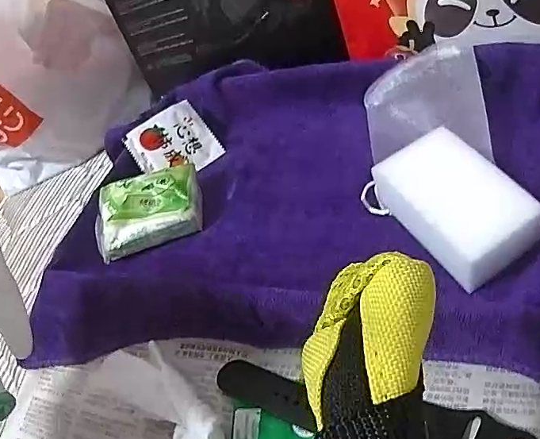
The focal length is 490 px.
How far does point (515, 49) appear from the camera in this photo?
0.281 meters

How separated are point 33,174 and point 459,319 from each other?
0.486 meters

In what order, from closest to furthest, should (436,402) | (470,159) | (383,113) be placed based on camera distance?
(436,402)
(470,159)
(383,113)

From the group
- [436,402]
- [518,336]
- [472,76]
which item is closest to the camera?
[518,336]

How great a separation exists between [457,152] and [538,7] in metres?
0.135

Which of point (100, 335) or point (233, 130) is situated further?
point (233, 130)

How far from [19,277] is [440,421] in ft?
1.263

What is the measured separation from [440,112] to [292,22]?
15.0 cm

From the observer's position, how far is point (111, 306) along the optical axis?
0.283 meters

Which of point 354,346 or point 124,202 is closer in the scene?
point 354,346

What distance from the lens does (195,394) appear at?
0.237m

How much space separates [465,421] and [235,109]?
0.309m

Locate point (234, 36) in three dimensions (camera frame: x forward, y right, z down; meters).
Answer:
(0.402, -0.037, -0.158)

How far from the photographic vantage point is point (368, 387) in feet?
0.300

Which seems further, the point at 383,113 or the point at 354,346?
the point at 383,113

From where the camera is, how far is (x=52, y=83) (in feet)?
1.387

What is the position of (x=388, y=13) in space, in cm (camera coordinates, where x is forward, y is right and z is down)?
(32.5, 7.7, -15.2)

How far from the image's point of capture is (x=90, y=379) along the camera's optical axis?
28.7cm

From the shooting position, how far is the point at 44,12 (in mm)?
399

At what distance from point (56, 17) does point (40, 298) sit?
266 millimetres

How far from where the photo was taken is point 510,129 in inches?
11.50

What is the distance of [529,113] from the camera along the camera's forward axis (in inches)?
11.37

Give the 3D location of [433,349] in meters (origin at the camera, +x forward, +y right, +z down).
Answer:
(0.203, 0.073, 0.058)
